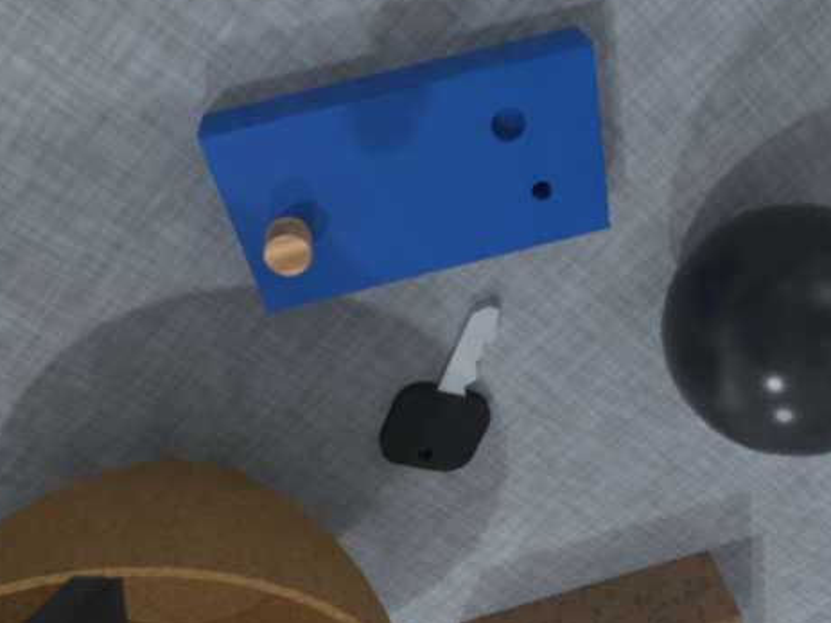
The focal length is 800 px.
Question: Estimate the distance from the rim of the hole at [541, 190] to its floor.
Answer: Approx. 0.007 meters

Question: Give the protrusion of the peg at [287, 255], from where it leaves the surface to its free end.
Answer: Approx. 0.008 meters

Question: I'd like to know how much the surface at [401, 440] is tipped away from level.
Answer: Approx. 0°

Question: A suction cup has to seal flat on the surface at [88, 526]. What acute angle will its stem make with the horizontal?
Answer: Approx. 14°

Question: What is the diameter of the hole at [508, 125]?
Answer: Approx. 0.007 meters

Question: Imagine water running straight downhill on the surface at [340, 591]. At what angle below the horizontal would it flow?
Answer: Approx. 83°

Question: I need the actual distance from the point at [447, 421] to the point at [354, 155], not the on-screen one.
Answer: Approx. 0.081 meters

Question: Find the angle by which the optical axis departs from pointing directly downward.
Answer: Approx. 34°

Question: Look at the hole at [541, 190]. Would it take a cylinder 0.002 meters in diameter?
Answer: Yep

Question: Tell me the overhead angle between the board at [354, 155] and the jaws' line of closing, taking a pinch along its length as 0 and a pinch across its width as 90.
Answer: Approx. 9°

